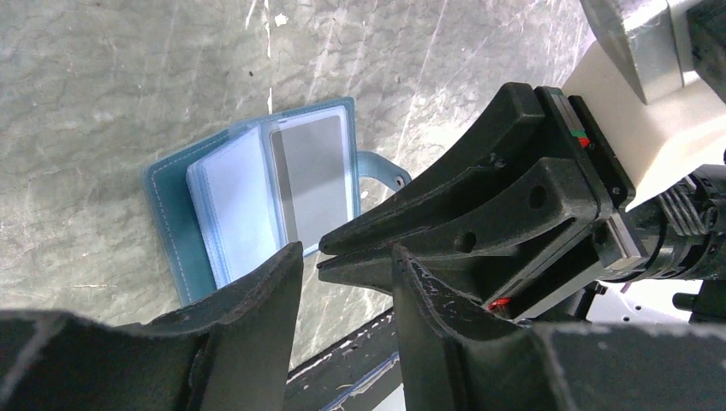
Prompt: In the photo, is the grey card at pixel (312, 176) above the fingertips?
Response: yes

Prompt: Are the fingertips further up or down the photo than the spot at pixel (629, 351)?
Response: up

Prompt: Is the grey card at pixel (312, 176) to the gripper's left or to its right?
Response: left

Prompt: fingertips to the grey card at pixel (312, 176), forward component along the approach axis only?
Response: 8.8 centimetres

